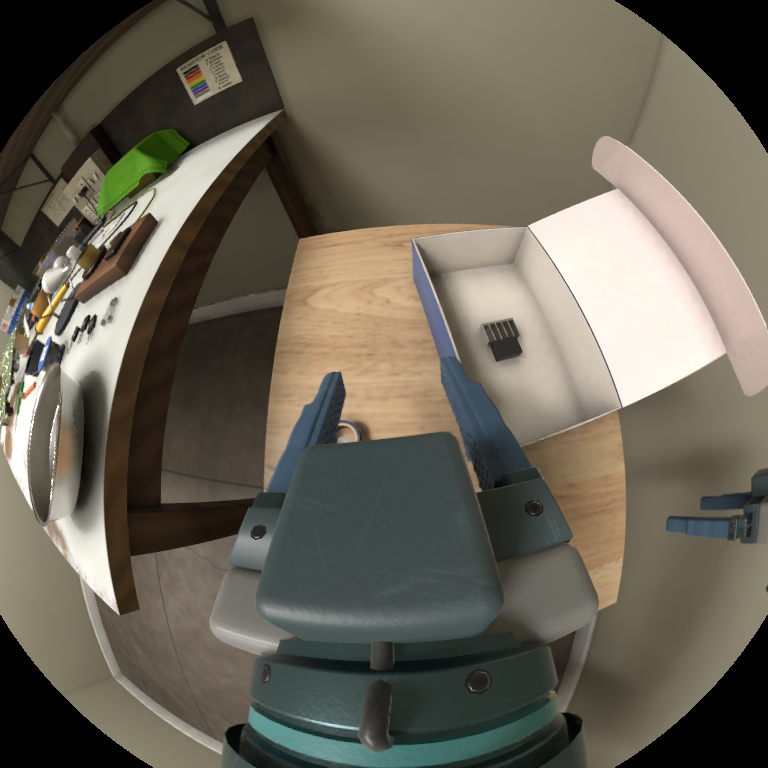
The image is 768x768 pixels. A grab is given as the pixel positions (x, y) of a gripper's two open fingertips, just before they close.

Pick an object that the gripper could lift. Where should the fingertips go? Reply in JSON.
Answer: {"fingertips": [[475, 348], [524, 337]]}

